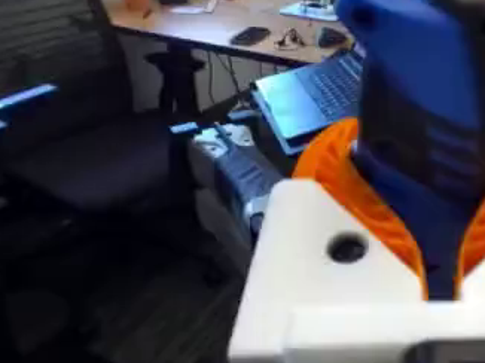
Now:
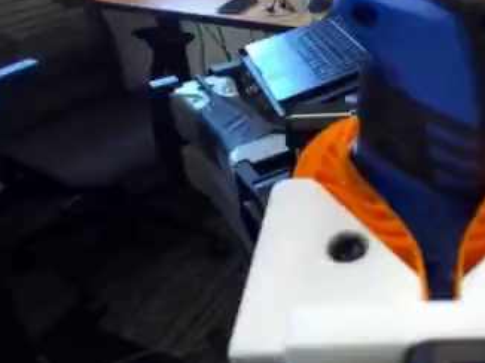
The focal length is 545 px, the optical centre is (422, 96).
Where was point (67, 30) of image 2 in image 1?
[82, 52]
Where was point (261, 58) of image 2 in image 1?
[270, 94]
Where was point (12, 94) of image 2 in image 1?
[24, 113]
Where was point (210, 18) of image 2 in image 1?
[222, 48]
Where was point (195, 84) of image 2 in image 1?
[213, 131]
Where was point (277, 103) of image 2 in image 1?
[284, 140]
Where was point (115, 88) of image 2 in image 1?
[123, 111]
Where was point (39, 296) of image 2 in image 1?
[32, 316]
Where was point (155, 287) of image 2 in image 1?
[148, 313]
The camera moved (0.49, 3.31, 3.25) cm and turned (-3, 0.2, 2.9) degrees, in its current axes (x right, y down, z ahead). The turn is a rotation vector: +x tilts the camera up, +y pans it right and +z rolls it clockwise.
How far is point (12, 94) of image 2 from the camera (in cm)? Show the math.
Same point in image 1: (24, 113)
Lens distortion: small
Without the rotation = (24, 113) rotated by (3, -0.2, -2.9) degrees = (22, 105)
Shift in y = 105 - 94 = 11 px
Pixels from centre = 105 - 96 = 9 px
Depth = (focal length * move down - pixels from centre * move ahead) / shift = (545 * 3.31 - 9 * 3.25) / 11 = (1803.95 - 29.25) / 11 = 1774.7 / 11 = 161.3 cm
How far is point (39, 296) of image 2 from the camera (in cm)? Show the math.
Same point in image 1: (32, 316)
Lens distortion: small
Without the rotation = (32, 316) rotated by (3, -0.2, -2.9) degrees = (48, 303)
Shift in x = 48 - 39 = 9 px, too small to triangulate
Depth by eye: about 162.8 cm
